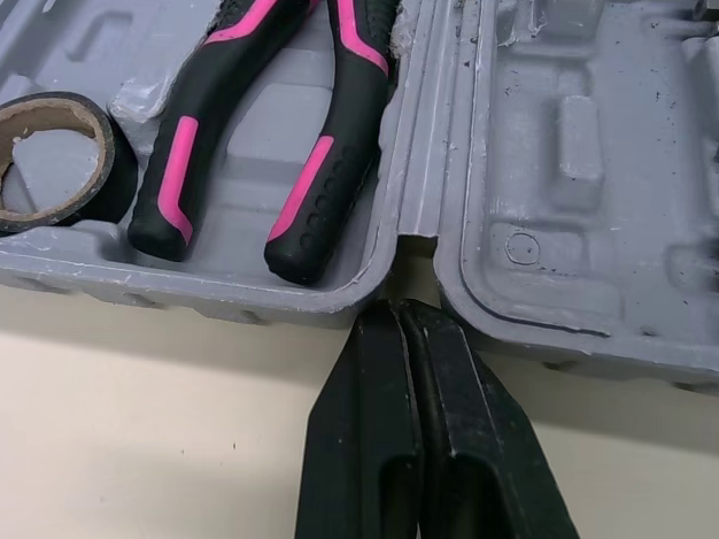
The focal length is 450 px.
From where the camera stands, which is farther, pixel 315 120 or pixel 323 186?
pixel 315 120

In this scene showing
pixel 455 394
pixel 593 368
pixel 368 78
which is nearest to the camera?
pixel 455 394

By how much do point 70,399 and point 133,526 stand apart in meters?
0.03

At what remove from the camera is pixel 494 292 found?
8.3cm

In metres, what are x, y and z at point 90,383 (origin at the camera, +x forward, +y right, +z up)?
(0.101, -0.060, -0.026)

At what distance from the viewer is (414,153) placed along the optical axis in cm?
9.4

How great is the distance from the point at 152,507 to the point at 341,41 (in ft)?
0.37

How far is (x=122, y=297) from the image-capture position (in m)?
0.10

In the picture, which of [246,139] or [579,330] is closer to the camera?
[579,330]

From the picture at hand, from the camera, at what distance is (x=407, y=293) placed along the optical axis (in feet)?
0.33

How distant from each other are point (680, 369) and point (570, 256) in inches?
1.26

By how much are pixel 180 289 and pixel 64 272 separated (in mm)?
25

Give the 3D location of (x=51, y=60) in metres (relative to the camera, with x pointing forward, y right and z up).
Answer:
(0.131, -0.090, 0.061)

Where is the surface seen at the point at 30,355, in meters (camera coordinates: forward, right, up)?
(0.103, -0.076, -0.020)

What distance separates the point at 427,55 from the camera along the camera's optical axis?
0.342 feet

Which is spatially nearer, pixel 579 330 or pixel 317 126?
pixel 579 330

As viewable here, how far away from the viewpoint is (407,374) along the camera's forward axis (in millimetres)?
67

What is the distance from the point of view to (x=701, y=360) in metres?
0.07

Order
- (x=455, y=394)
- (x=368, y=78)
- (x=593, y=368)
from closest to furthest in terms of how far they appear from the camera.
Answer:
1. (x=455, y=394)
2. (x=593, y=368)
3. (x=368, y=78)

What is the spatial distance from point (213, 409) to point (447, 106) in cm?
8.3

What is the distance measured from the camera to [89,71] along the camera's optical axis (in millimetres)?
129

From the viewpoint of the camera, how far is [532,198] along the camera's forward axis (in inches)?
4.06

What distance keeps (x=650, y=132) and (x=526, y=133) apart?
0.03 m
